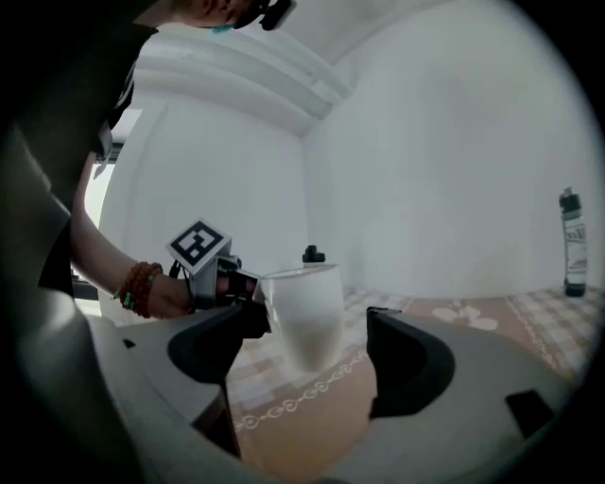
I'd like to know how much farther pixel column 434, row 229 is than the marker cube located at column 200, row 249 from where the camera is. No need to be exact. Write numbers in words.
twenty-three centimetres
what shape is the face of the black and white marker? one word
square
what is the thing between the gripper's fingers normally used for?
holding drinks
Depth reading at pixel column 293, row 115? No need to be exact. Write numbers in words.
seventy-nine centimetres
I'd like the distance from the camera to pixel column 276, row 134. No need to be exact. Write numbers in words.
eighty-four centimetres
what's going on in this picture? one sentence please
a fisheye view from a gripper shows a white cup between its dark fingers above a table with a patterned cloth, with a person wearing beaded bracelets on the left and a bottle on the right.
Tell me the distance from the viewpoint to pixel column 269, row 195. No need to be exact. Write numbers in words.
seventy-seven centimetres
